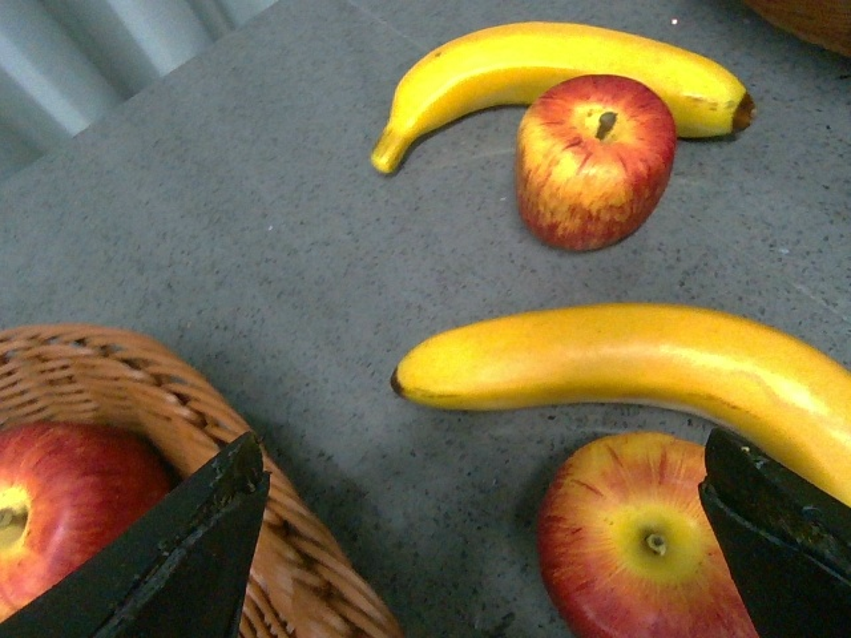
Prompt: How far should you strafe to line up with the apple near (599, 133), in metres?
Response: right: 0.063

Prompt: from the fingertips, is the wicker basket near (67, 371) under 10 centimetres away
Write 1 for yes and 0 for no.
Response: 0

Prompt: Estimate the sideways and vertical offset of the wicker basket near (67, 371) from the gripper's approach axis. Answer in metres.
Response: left: 0.154, down: 0.053

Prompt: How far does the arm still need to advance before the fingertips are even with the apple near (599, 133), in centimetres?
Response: 15.0

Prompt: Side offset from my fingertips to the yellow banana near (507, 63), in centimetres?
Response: right: 3.6

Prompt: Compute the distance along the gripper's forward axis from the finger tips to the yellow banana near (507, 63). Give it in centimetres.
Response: 24.2

